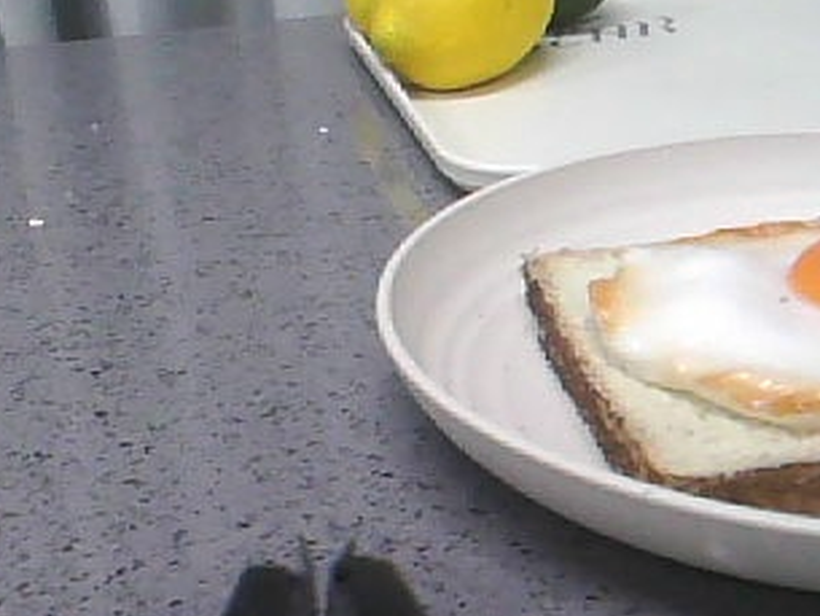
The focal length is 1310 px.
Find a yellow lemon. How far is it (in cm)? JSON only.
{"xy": [458, 4], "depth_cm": 49.8}
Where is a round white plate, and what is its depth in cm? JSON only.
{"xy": [453, 308], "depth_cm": 32.1}
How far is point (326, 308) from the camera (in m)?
0.357
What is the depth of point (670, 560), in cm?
24.4
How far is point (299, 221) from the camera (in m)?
0.420
